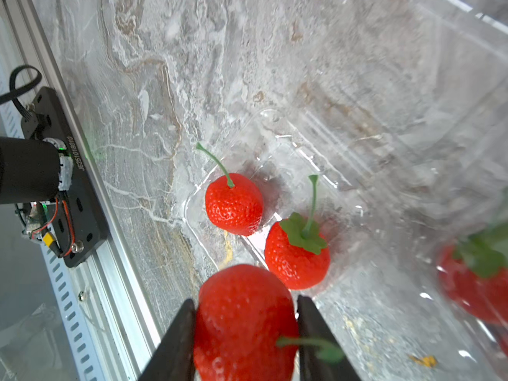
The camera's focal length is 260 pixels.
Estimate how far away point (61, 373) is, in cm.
28.4
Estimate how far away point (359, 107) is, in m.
0.161
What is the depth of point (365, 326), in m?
0.155
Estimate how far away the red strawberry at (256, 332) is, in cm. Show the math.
True span ≈ 3.1 cm
Opposite edges: (194, 332), (298, 332)
Apparent span = 298 - 194 = 104 px
Distance from the camera = focal length * true span / apparent span = 260 * 3.1 / 104 = 7.8 cm
